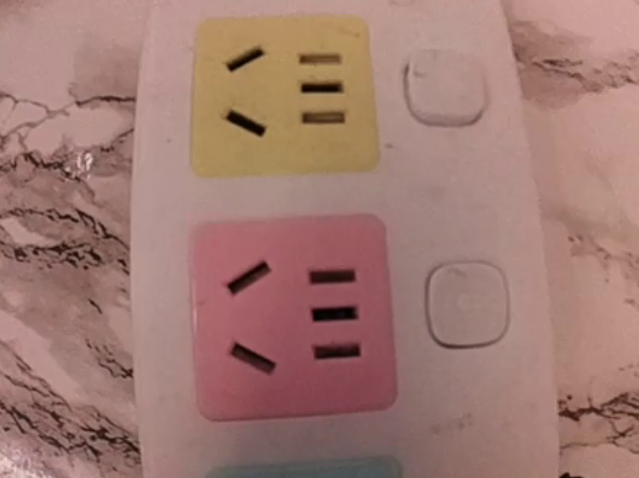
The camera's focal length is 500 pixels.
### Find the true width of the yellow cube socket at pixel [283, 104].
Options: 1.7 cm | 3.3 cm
3.3 cm

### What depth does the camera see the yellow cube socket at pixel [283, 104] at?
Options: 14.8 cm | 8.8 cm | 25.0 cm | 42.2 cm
8.8 cm

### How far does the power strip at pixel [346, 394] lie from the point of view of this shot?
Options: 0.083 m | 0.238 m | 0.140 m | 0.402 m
0.083 m

